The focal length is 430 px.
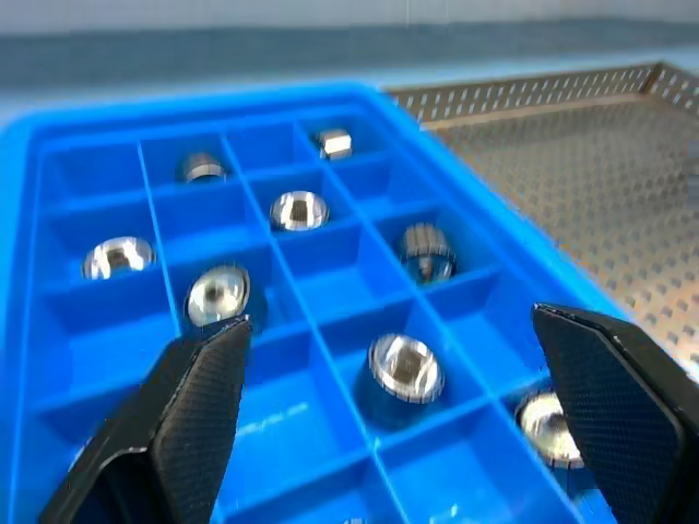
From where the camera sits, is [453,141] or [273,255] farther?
[453,141]

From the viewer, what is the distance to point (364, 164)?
0.920 ft

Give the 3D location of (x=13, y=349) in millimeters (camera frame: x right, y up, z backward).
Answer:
(-109, -28, -136)

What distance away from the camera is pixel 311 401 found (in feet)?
0.628

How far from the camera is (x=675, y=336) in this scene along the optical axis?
0.268 meters

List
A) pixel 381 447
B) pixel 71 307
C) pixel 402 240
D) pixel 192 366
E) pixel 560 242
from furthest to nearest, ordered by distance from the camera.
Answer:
pixel 560 242
pixel 402 240
pixel 71 307
pixel 381 447
pixel 192 366

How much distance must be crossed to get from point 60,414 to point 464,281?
0.173m

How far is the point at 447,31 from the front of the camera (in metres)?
0.599

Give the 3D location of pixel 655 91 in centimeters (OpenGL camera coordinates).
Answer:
(37.9, 21.6, -52.8)

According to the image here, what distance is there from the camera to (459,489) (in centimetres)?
17.0

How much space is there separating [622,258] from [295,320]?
257mm

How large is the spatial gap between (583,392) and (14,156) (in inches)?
9.68

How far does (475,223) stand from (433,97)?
0.229 meters

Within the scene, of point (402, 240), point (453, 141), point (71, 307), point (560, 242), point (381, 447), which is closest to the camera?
point (381, 447)

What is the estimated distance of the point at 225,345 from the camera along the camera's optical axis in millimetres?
87

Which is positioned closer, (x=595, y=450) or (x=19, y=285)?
(x=595, y=450)

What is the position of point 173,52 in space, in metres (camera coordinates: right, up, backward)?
(-0.193, 0.228, -0.455)

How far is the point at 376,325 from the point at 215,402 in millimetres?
132

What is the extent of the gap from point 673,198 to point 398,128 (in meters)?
0.286

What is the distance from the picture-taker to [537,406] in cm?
17.9

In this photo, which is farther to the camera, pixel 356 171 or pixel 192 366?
pixel 356 171

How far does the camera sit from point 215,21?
1.612ft

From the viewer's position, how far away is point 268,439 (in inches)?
7.00
